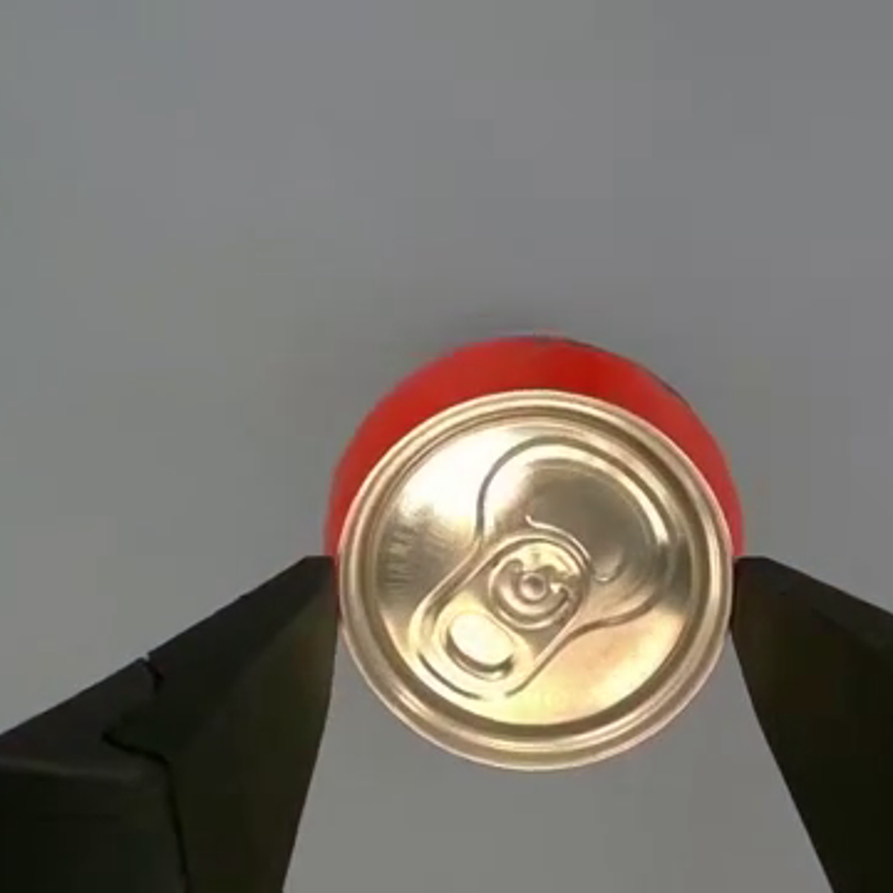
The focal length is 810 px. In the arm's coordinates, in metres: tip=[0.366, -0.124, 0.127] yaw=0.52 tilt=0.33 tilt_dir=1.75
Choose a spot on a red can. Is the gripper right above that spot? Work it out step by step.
Red can: pixel (534, 584)
Where the gripper would land: (522, 579)
Offset right in the image ≈ 0.002 m
Offset up in the image ≈ -0.001 m
Image right, in the arm's axes = (cos(yaw), sin(yaw)) = (cos(0.52), sin(0.52)) = (0.868, 0.497)
Image up, in the arm's axes = (-sin(yaw), cos(yaw)) = (-0.497, 0.868)
Move = offset right × image right + offset up × image up = 0.002 × (0.868, 0.497) + (-0.001) × (-0.497, 0.868) = (0.002, 0.000) m
Goal = tip + move = (0.366, -0.124) + (0.002, 0.000) = (0.368, -0.124) m
Length of the move = √(0.002² + 0.000²) = 0.002 m
Lined up (within 0.02 m)? 0.002 < 0.02, so yes
